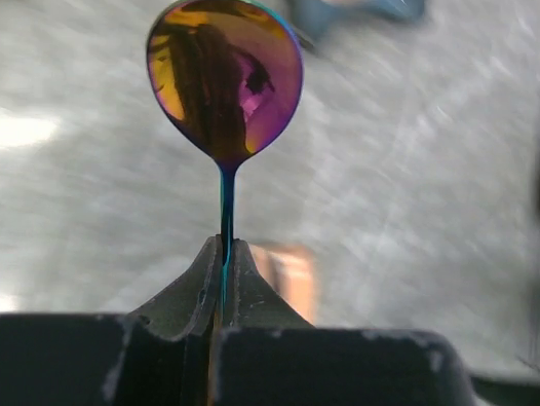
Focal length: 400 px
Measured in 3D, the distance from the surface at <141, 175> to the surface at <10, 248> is 4 inches.
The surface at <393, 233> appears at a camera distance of 17 inches.
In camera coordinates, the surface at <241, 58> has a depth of 4 inches.
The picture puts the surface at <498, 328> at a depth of 22 inches.
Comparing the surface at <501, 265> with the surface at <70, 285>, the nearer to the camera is the surface at <70, 285>.
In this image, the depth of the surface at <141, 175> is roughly 12 inches.
